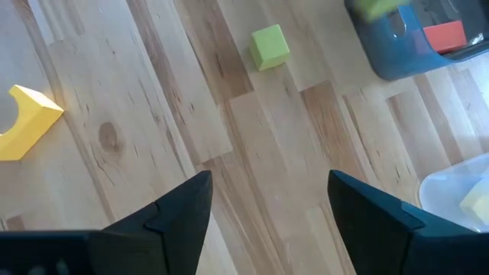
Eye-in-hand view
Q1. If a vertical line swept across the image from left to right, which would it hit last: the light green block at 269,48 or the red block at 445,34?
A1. the red block

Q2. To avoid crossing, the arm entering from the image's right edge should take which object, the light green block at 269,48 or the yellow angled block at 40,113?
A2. the light green block

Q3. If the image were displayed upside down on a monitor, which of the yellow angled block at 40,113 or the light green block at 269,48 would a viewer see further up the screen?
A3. the yellow angled block

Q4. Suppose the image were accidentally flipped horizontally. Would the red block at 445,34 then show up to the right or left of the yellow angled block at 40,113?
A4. left

